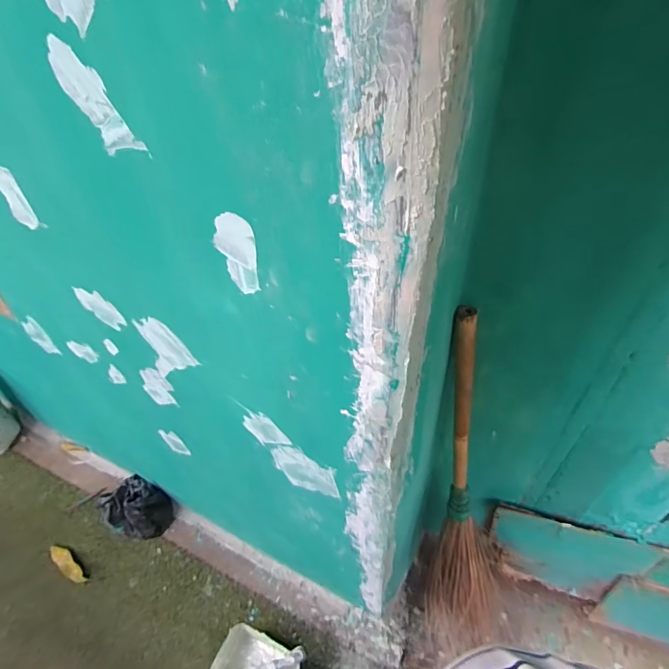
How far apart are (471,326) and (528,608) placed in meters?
1.034

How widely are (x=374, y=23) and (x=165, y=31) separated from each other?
0.178 meters

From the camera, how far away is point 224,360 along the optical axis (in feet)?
2.190

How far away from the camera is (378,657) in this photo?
120.3cm

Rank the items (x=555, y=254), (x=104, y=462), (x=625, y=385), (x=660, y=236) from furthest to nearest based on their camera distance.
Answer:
(x=104, y=462)
(x=625, y=385)
(x=555, y=254)
(x=660, y=236)

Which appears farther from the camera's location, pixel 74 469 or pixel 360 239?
pixel 74 469

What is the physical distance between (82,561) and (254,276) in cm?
144.2

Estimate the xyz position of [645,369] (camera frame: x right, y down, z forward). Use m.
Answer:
(0.467, 0.052, 0.667)

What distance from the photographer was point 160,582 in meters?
1.396

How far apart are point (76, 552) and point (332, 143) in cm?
164.1

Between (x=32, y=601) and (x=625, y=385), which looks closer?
(x=625, y=385)

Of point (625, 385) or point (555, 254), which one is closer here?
point (555, 254)

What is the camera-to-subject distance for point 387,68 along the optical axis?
0.278 m

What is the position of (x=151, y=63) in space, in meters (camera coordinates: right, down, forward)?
(-0.152, -0.224, 0.368)

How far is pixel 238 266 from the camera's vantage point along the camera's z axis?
48.8 cm

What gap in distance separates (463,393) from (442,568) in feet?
1.847

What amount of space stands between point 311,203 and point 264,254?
0.316 feet

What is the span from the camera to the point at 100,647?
133.1cm

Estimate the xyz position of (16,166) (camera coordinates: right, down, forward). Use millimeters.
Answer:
(-430, -226, 601)

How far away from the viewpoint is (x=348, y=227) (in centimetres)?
37.4

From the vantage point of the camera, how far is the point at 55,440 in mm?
1802

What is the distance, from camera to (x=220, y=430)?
2.806 ft

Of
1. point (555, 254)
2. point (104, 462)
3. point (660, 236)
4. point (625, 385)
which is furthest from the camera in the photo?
point (104, 462)
